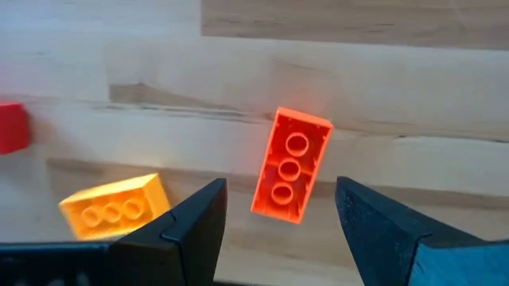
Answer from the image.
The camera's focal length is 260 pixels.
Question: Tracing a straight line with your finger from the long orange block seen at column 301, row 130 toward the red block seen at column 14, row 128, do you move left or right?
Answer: left

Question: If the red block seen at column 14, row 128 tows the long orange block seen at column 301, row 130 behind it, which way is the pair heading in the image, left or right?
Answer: left

